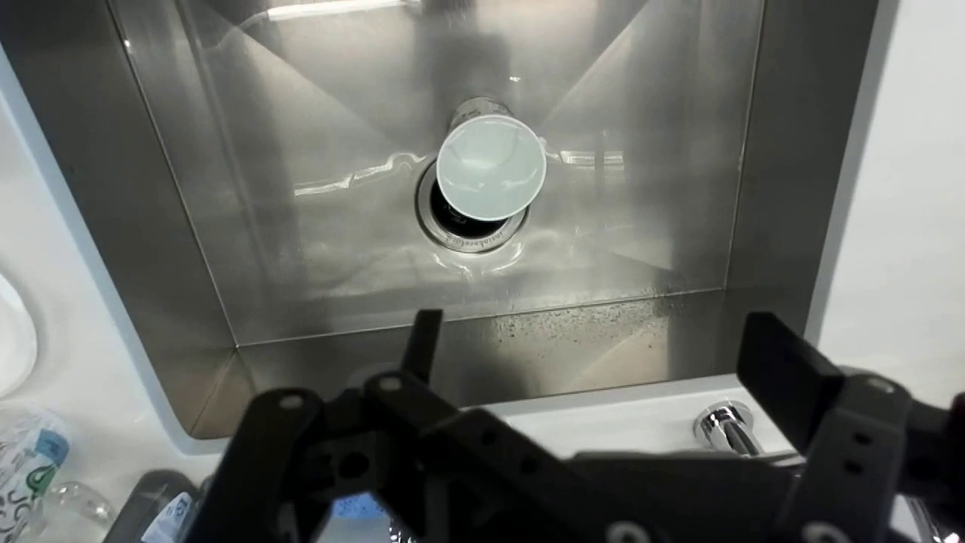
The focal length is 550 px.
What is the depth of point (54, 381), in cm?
42.6
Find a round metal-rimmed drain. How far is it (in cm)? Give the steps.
Location: (464, 234)
Opposite edges: (417, 193), (508, 240)
Span in pixels = sqrt((508 - 417)^2 + (240 - 193)^2) = 102 px
Actual span ≈ 10.8 cm
Distance = focal length * actual span / span in pixels = 550 * 10.8 / 102 = 58.2 cm
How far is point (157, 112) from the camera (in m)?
0.50
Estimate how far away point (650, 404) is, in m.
0.50
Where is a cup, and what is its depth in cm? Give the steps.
Location: (491, 163)
Opposite edges: (465, 215), (514, 117)
Span in pixels = sqrt((514 - 465)^2 + (215 - 117)^2) = 110 px
Actual span ≈ 8.6 cm
Distance = focal length * actual span / span in pixels = 550 * 8.6 / 110 = 43.0 cm
